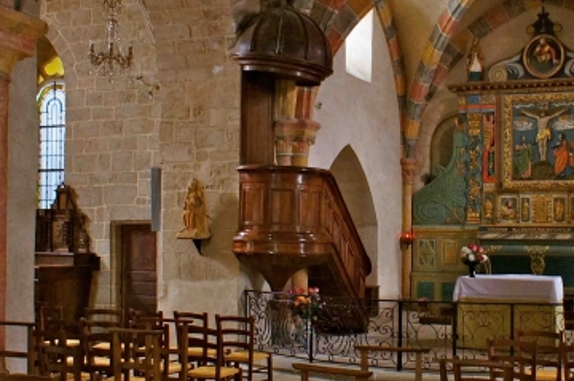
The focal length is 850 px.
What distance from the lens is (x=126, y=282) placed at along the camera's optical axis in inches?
535

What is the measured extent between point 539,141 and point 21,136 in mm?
11243

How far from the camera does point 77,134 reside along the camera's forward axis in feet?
45.5

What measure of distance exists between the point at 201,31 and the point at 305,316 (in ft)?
12.2

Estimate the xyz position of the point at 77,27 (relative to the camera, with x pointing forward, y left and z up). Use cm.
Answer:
(1367, 317, 249)

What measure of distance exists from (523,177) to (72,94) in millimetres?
8330

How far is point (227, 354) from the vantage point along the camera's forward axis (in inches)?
293

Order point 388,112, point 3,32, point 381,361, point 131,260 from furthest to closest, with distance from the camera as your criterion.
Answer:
point 388,112, point 131,260, point 381,361, point 3,32

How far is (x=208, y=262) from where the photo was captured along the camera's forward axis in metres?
10.5

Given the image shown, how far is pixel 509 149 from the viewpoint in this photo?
53.5 feet

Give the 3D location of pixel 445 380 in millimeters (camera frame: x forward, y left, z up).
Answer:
(4178, -796, -957)

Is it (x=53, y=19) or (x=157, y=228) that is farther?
(x=53, y=19)

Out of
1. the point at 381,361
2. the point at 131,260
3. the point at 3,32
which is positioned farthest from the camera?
the point at 131,260

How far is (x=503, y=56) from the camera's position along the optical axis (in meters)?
16.7

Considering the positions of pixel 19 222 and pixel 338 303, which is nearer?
pixel 19 222

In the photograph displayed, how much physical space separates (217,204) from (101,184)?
145 inches

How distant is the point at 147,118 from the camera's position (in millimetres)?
13342

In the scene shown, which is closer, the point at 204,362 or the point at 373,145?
the point at 204,362

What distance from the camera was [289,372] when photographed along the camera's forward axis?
29.8 ft

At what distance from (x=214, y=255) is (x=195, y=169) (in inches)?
43.4

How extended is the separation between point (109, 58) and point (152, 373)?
6437 millimetres

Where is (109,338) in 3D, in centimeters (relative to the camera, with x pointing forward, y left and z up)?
(626, 126, -107)

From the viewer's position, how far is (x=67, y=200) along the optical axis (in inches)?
540
